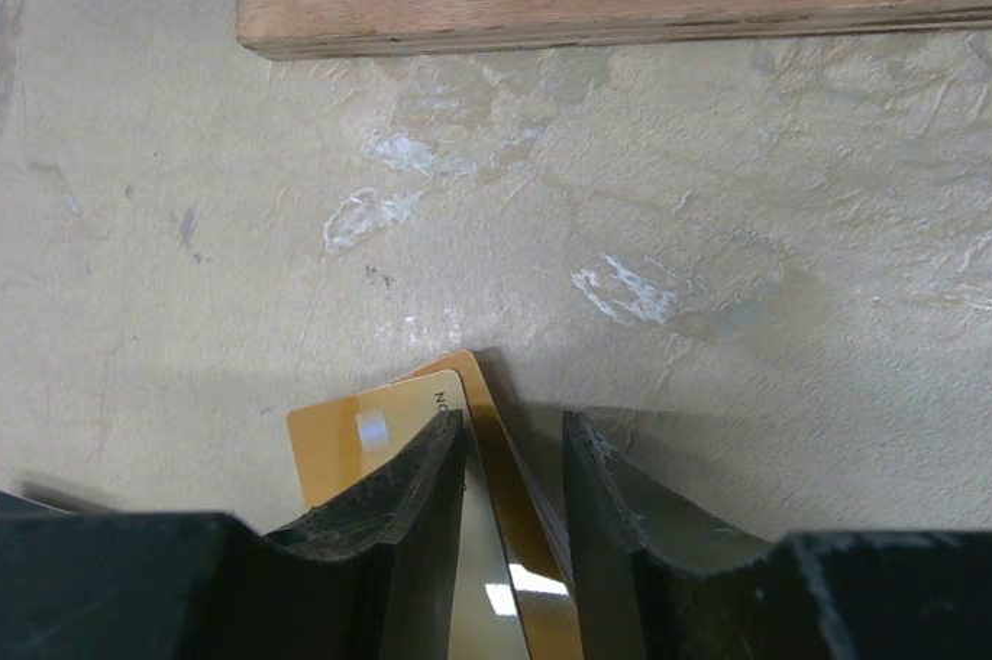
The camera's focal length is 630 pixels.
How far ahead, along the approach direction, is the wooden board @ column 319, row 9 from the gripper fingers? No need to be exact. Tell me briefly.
Something like 86 millimeters.

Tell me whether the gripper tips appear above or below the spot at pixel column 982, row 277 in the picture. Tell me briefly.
The gripper tips appear below the spot at pixel column 982, row 277 in the picture.

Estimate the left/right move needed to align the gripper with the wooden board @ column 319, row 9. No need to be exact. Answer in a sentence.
It comes to 51 millimeters left.

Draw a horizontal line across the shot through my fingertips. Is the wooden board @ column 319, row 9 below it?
No.

